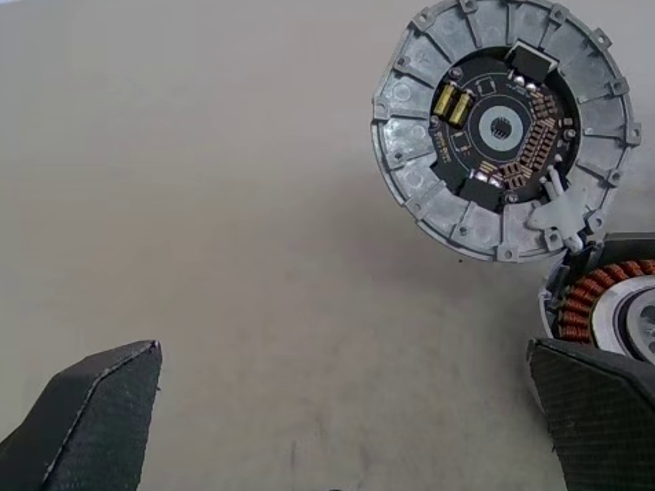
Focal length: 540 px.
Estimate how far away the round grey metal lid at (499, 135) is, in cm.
17.5
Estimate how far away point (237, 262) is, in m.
0.215
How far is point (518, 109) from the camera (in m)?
0.172
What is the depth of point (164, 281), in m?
0.210
